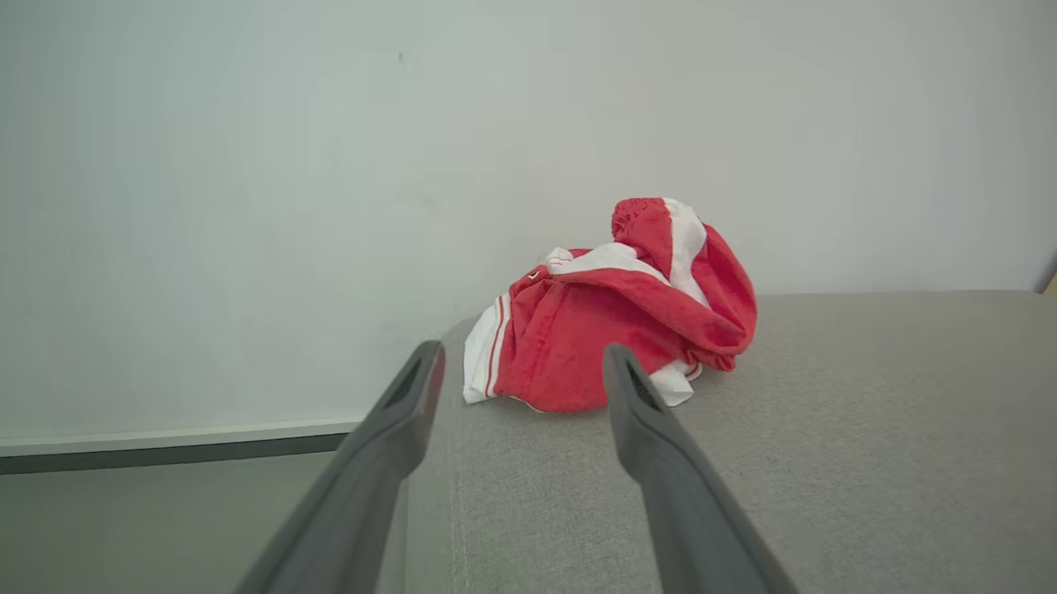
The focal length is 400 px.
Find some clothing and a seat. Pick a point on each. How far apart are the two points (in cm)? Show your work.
Clothing: at (628, 330), depth ≈ 28.8 cm
Seat: at (866, 412), depth ≈ 29.5 cm
Difference in the image plane ≈ 19.7 cm
Depth difference = 29.5 - 28.8 = 0.7 cm
Straight-line distance = √(difference in the image plane² + depth difference²) = √(19.7² + 0.7²) = 19.7 cm
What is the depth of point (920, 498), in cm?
22.9
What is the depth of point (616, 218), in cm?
32.5
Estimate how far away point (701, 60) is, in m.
0.50
